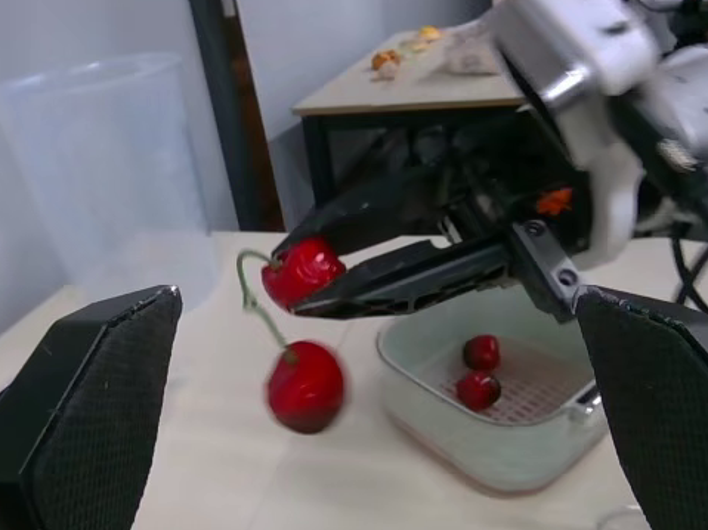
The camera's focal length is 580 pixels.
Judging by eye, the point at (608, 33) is 15.6 cm from the camera.
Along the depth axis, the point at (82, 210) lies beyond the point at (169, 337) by 48.4 cm.
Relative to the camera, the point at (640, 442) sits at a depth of 8.3 cm.
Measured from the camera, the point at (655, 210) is 21.8 cm away.
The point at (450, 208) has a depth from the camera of 21.6 cm.
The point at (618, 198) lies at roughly 20.2 cm from the camera.
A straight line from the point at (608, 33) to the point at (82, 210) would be 54.3 cm long.
